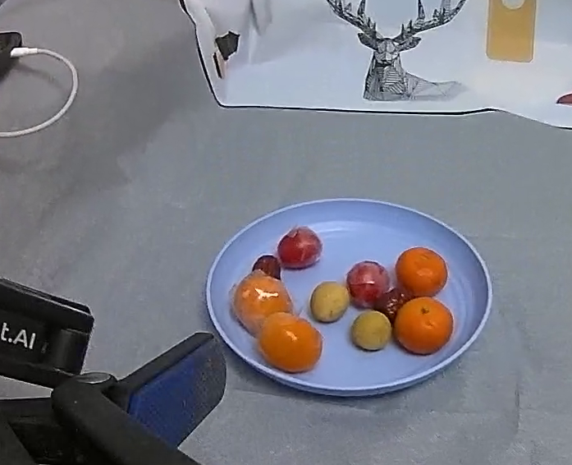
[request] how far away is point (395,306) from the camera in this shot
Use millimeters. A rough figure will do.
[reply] 420 mm
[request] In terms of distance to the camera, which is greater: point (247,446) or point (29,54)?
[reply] point (29,54)
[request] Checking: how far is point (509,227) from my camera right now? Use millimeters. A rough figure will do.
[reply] 497 mm
